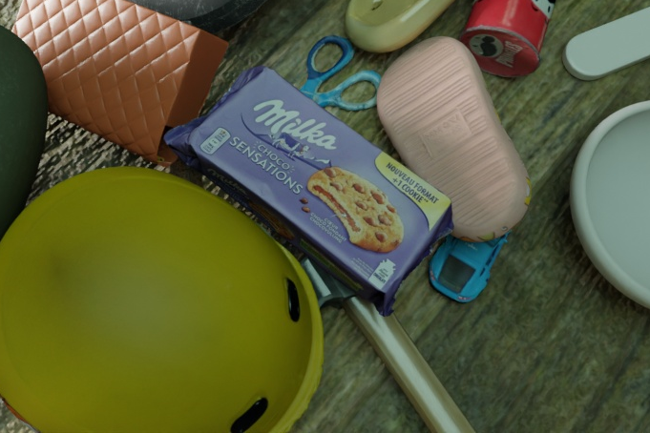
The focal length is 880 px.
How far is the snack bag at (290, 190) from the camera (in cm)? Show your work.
Edges: (213, 106), (421, 261)
True span parallel to the image plane: about 19.2 cm
Span in the image = sqrt((421 - 213)^2 + (261 - 106)^2) = 259 px
Distance = focal length * true span / span in the image = 880 * 19.2 / 259 = 65.2 cm
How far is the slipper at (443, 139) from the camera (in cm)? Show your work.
Edges: (406, 51), (505, 234)
True span parallel to the image plane: about 17.0 cm
Span in the image = sqrt((505 - 406)^2 + (234 - 51)^2) = 208 px
Distance = focal length * true span / span in the image = 880 * 17.0 / 208 = 71.9 cm
